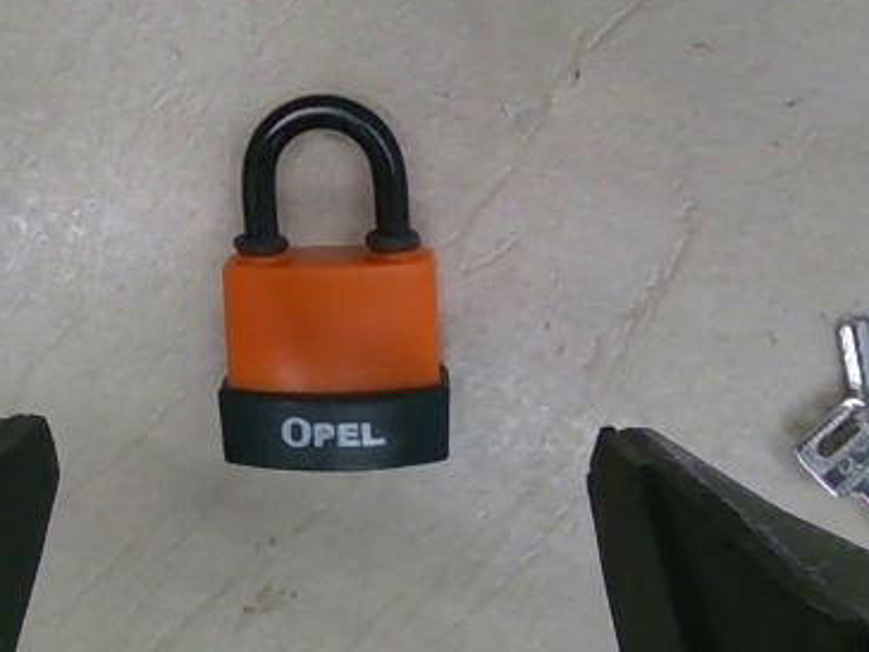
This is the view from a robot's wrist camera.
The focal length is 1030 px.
What is the longest measurement of the padlock near (333,400)? Answer: Approximately 7.2 centimetres.
Tell me if the padlock near (333,400) is wider than 3 centimetres. Return a boolean. Answer: true
What distance separates the shackle near (318,113) from the padlock near (333,400)? Answer: That's roughly 5.5 centimetres.
